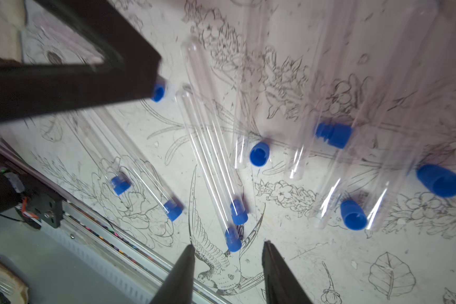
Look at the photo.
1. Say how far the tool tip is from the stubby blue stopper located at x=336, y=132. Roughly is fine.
roughly 10 centimeters
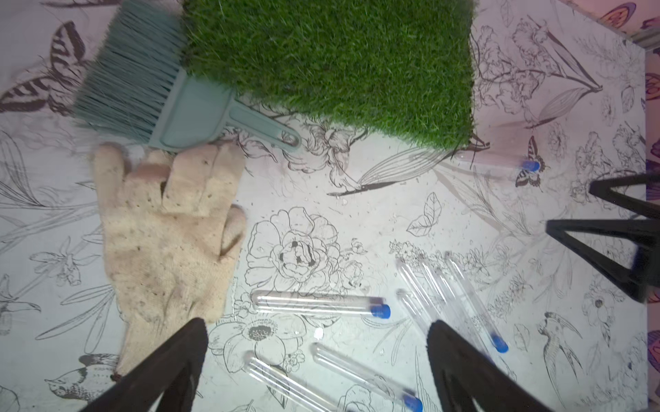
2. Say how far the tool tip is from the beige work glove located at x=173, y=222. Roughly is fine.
roughly 18 centimeters
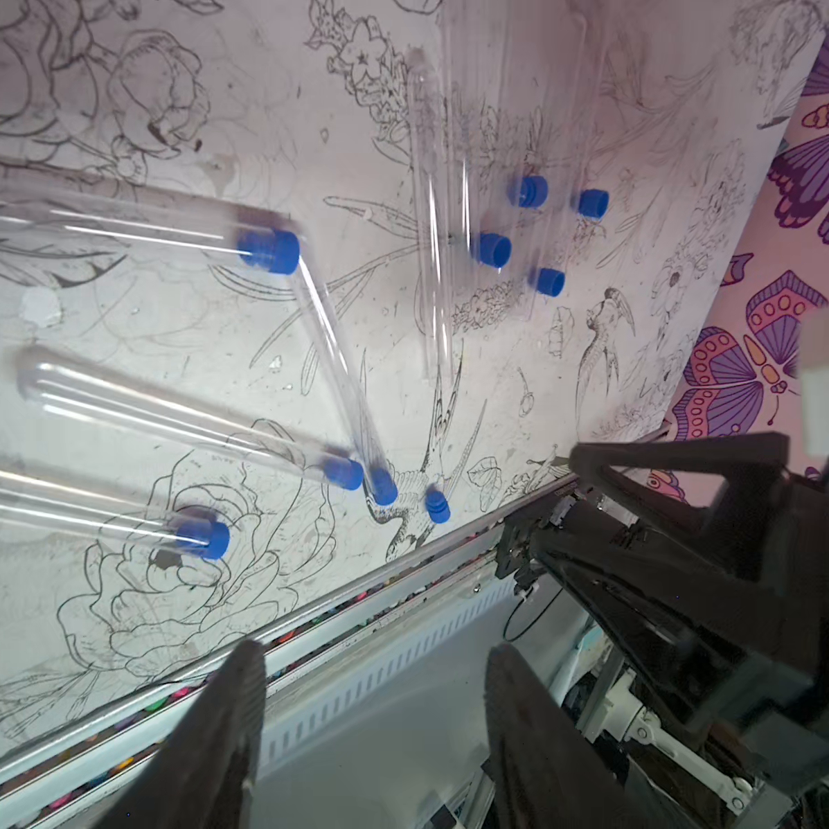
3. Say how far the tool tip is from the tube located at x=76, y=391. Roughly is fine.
roughly 14 centimeters
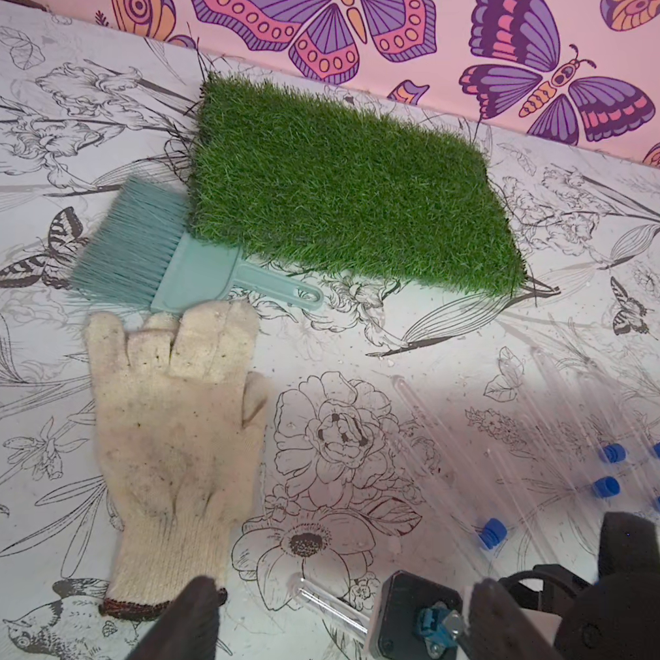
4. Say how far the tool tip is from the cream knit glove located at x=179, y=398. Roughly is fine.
roughly 25 centimeters
